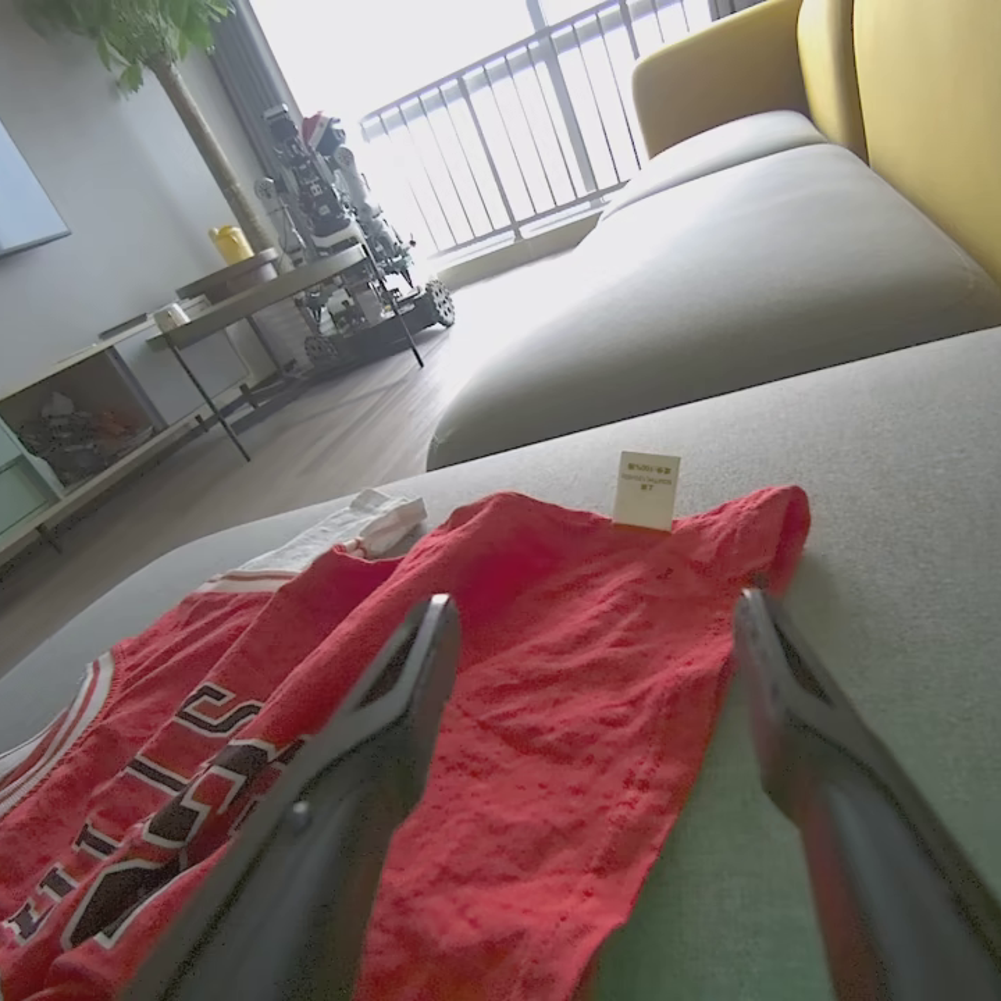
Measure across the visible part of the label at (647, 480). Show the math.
True span ~ 3.0 cm
Edge pixels: (642, 526), (651, 454)
Apparent span = sqrt((651 - 642)**2 + (526 - 454)**2) = 73 px
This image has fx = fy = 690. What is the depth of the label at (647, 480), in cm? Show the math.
Depth = focal length * true span / apparent span = 690 * 3.0 / 73 = 28.4 cm
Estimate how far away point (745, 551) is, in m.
0.246
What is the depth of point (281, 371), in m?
2.706
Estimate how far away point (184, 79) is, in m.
2.794
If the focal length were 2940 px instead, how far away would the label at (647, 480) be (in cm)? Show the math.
Depth = focal length * true span / apparent span = 2940 * 3.0 / 73 = 120.8 cm
